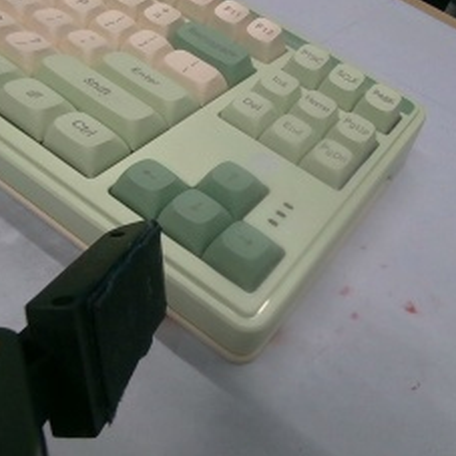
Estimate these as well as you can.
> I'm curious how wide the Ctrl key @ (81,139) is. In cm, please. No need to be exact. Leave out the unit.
2
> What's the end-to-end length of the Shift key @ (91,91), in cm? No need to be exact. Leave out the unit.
5
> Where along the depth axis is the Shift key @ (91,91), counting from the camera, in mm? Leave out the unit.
156
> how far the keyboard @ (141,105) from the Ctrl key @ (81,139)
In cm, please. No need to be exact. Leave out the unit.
3
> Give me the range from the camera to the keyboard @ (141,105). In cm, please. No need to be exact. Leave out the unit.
16
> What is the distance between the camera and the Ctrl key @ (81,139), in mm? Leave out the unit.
142
